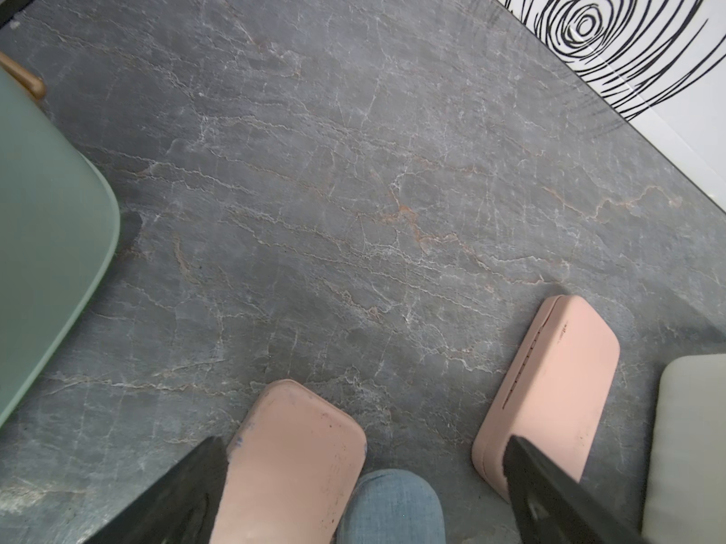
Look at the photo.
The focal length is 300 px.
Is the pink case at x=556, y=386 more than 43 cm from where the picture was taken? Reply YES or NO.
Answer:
NO
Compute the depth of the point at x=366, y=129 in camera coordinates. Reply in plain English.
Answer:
The point at x=366, y=129 has a depth from the camera of 25.1 cm.
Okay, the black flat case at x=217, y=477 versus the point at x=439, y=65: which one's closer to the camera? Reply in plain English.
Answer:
This photo doesn't show any black flat case.
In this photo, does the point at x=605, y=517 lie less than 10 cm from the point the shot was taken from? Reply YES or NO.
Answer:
YES
